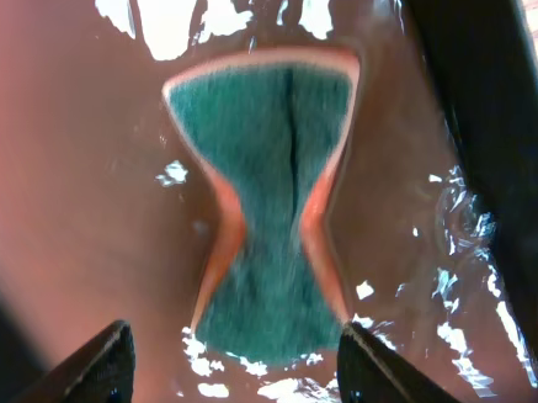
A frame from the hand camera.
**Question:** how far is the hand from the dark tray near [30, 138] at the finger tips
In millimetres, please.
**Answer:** 96 millimeters

